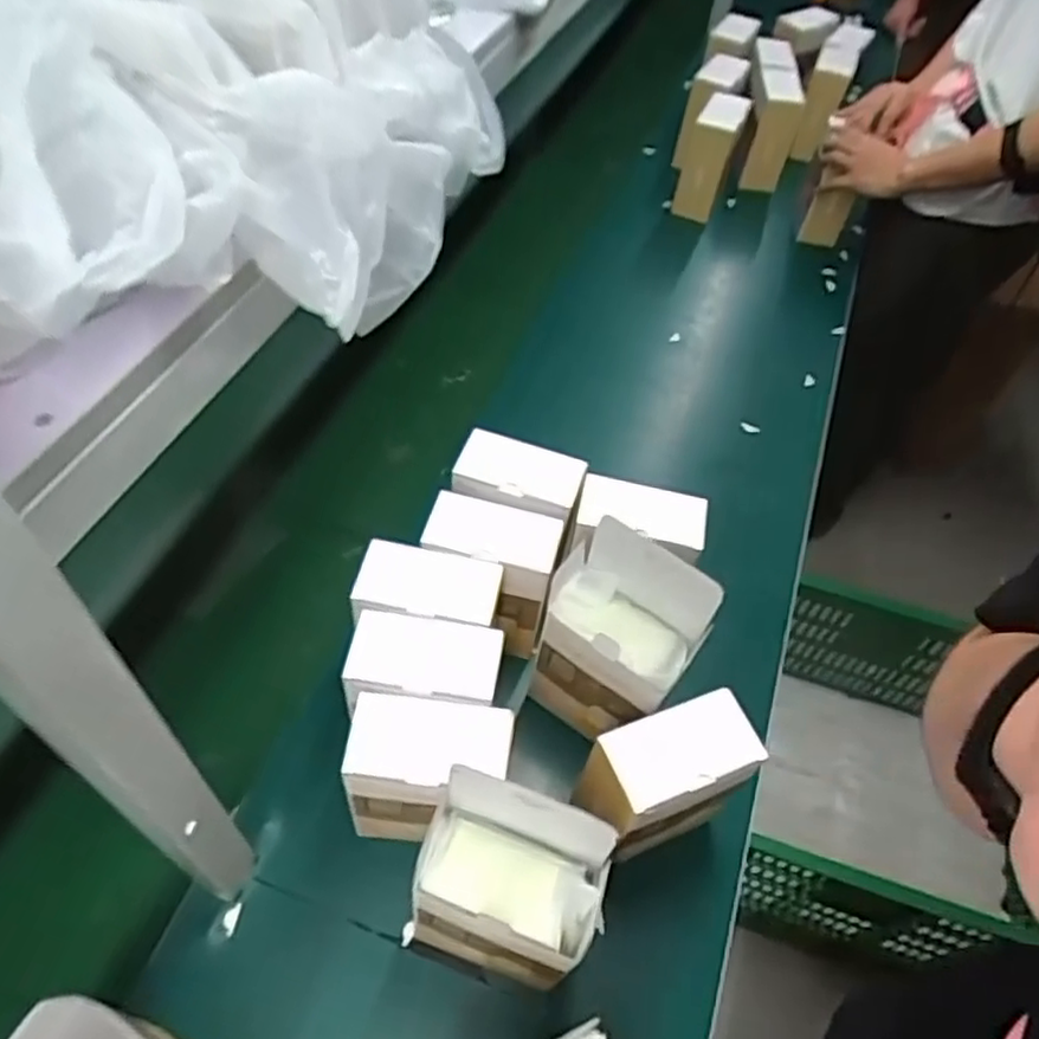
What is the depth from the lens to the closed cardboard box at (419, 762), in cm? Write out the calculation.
Edge pixels: (340, 767), (508, 767)
True span across the view ~ 13.9 cm
Span in the image = 508 - 340 = 168 px
Focal length ~ 780 px
Depth = focal length * true span / span in the image = 780 * 13.9 / 168 = 64.5 cm
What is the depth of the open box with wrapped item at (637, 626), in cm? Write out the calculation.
Edge pixels: (668, 550), (561, 721)
True span across the view ~ 18.2 cm
Span in the image = sqrt((668 - 561)**2 + (721 - 550)**2) = 202 px
Depth = focal length * true span / span in the image = 780 * 18.2 / 202 = 70.3 cm
